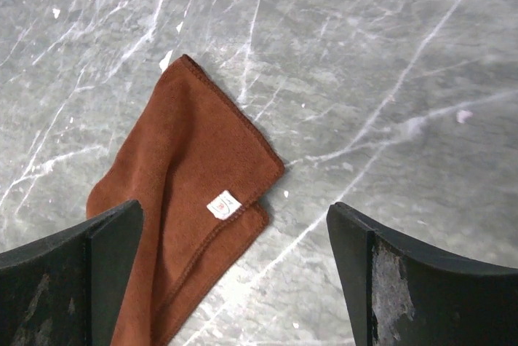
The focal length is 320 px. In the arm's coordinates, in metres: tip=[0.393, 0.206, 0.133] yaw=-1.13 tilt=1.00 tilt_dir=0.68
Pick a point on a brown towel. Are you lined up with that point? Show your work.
Brown towel: at (196, 154)
Where the gripper would land if it went straight down: (292, 203)
Error right in the image ≈ -0.084 m
Error up in the image ≈ 0.043 m
Image right, in the arm's axes = (cos(yaw), sin(yaw)) = (cos(-1.13), sin(-1.13)) = (0.427, -0.904)
Image up, in the arm's axes = (-sin(yaw), cos(yaw)) = (0.904, 0.427)
Move = error right × image right + error up × image up = -0.084 × (0.427, -0.904) + 0.043 × (0.904, 0.427) = (0.003, 0.094) m
New position = tip + move = (0.393, 0.206) + (0.003, 0.094) = (0.396, 0.300) m
Distance to move = √(0.003² + 0.094²) = 0.094 m
Lined up (within 0.02 m)? 0.094 ≥ 0.02, so no
